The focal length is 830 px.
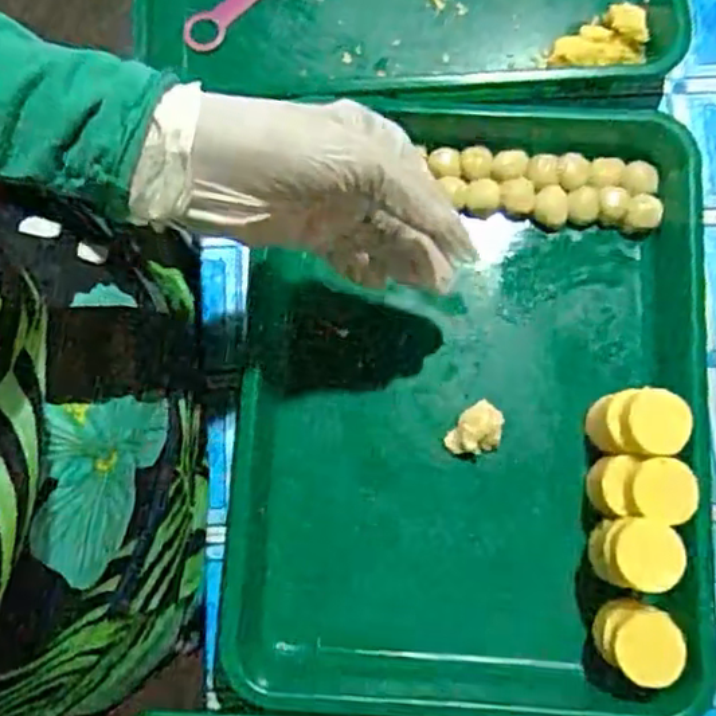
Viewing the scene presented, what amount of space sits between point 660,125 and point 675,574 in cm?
26.3

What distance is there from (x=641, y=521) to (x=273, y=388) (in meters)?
0.230

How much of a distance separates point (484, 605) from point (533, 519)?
0.060 metres

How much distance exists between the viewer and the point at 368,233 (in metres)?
0.434

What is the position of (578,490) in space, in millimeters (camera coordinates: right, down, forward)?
(137, 81, 521)

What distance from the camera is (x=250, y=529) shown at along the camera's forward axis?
52.0cm

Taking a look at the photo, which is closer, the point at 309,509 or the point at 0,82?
the point at 0,82

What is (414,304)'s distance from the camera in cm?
52.9

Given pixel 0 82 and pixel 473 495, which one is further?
pixel 473 495

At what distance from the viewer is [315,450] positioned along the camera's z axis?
0.530 meters

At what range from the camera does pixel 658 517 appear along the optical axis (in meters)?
0.457

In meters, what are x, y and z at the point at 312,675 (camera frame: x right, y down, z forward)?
(-0.026, 0.181, 0.495)

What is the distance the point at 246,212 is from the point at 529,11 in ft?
1.000

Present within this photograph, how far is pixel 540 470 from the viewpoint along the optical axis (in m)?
0.525

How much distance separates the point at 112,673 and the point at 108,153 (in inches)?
10.02

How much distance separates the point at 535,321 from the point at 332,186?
0.219 metres

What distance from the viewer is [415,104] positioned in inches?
20.03

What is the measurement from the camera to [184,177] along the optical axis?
34.5cm

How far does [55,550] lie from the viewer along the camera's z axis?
33.5 cm

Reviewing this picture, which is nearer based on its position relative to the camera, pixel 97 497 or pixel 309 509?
pixel 97 497

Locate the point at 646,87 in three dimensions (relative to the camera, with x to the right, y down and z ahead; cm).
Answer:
(19.6, -18.4, 54.5)
